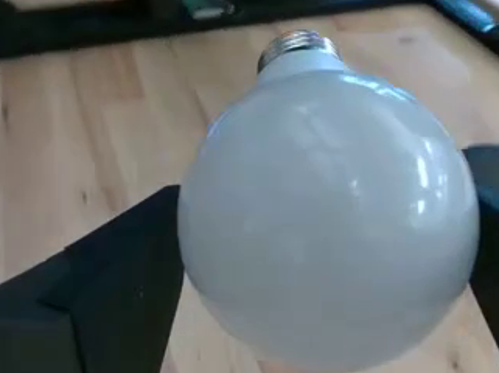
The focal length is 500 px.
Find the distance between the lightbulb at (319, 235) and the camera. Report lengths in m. 0.08 metres
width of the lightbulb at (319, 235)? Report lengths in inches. 2 inches
